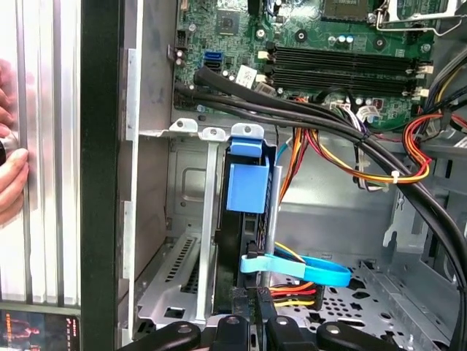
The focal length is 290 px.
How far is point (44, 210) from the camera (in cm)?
33.3
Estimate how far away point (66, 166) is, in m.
0.324
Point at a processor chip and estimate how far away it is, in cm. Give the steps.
Pixel: (338, 10)
Edge pixels: (323, 10), (368, 10)
Apparent size = 368 - 323 = 45 px
True size ≈ 4.2 cm
Depth = focal length × true size / apparent size = 290 × 4.2 / 45 = 27.1 cm
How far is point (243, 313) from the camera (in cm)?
12.7
